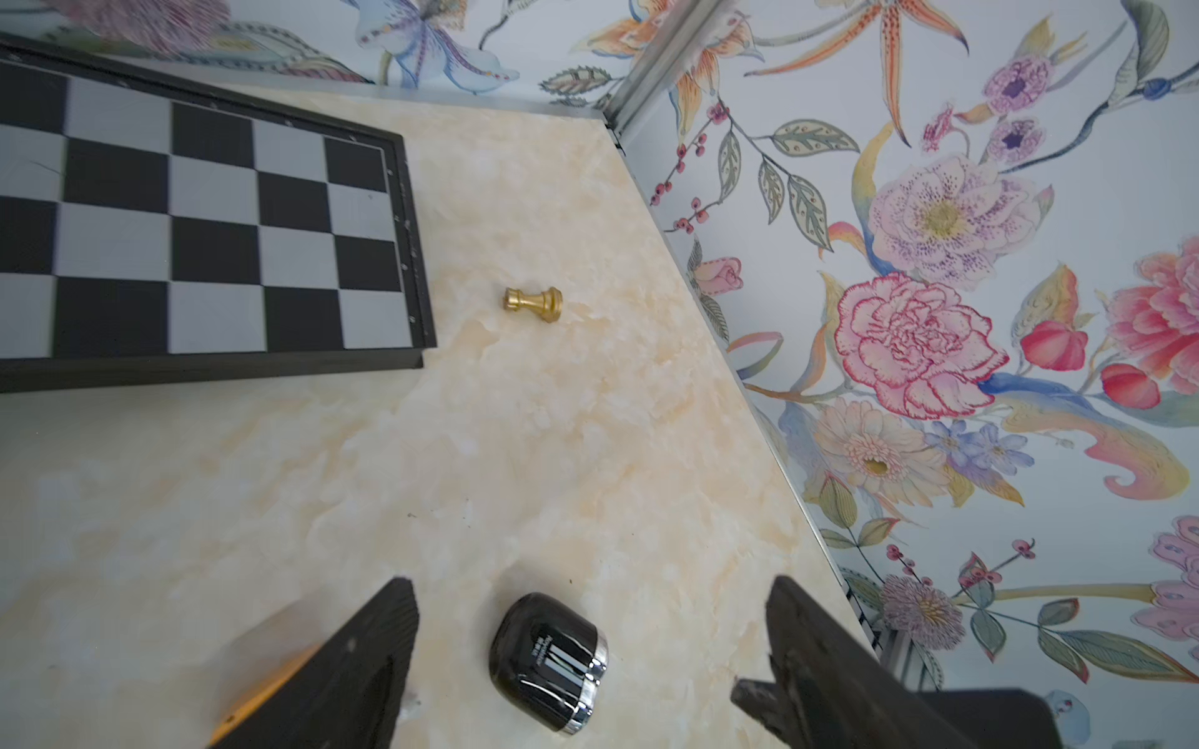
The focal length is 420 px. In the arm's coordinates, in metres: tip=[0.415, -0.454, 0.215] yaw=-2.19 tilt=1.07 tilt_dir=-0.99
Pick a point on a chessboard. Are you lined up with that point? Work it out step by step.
Chessboard: pixel (195, 214)
Going straight down, the gripper lands at: (397, 604)
Error right in the picture ≈ -0.145 m
Error up in the picture ≈ 0.169 m
Picture right, in the arm's axes = (cos(yaw), sin(yaw)) = (cos(-2.19), sin(-2.19)) = (-0.580, -0.814)
Picture up, in the arm's axes = (-sin(yaw), cos(yaw)) = (0.814, -0.580)
Move = error right × picture right + error up × picture up = -0.145 × (-0.580, -0.814) + 0.169 × (0.814, -0.580) = (0.222, 0.020) m
New position = tip + move = (0.415, -0.454) + (0.222, 0.020) = (0.637, -0.434) m
Length of the move = √(0.222² + 0.020²) = 0.223 m
Lined up (within 0.02 m)? 0.223 ≥ 0.02, so no
